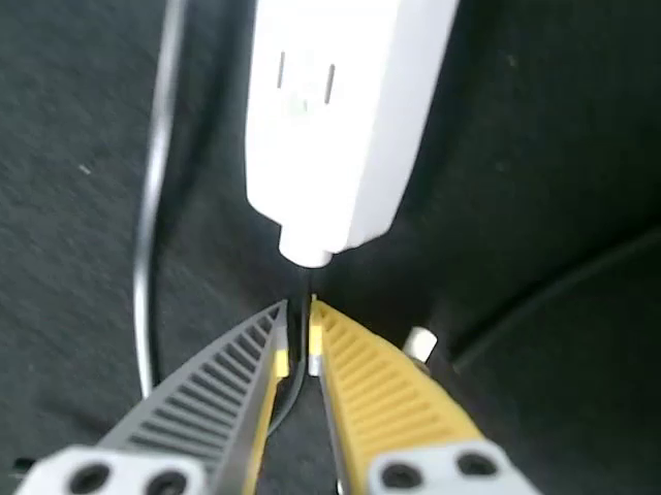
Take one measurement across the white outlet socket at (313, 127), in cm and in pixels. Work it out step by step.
Real span ≈ 3.4 cm
Edges: (246, 121), (420, 137)
Span in the image = √((420 - 246)² + (137 - 121)²) = 175 px
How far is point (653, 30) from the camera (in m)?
0.086
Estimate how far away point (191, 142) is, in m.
0.100
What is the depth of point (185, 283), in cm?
11.2
